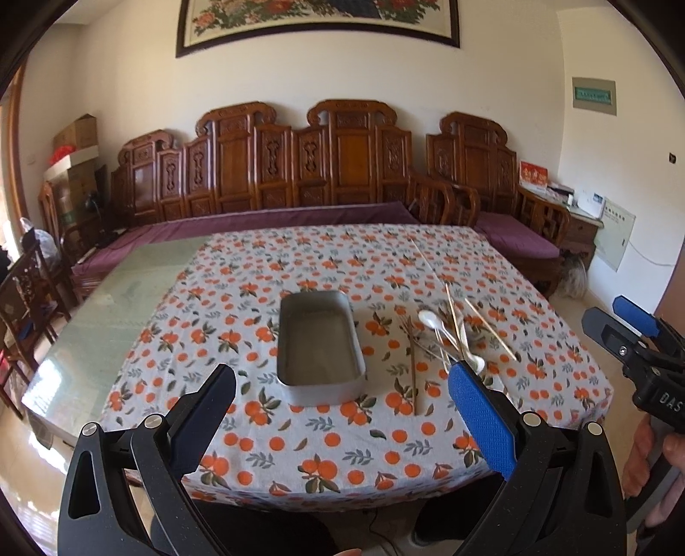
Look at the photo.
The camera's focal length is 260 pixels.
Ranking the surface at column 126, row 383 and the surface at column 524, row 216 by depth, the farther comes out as the surface at column 524, row 216.
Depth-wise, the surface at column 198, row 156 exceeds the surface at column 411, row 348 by 0.864 m.
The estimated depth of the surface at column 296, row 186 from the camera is 1.419 m.
